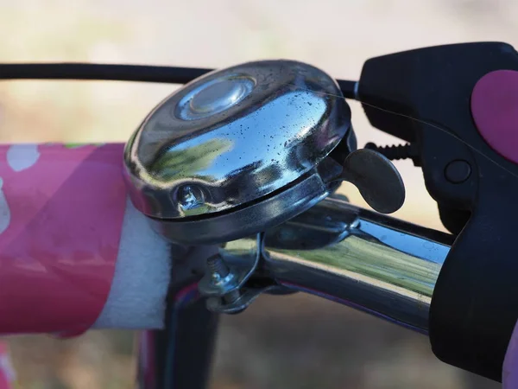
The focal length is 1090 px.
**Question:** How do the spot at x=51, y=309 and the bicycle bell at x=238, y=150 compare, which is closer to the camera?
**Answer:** the bicycle bell at x=238, y=150

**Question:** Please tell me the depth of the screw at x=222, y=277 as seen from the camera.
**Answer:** 26.6 centimetres

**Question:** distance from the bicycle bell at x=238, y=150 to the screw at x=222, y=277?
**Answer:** 3.9 centimetres

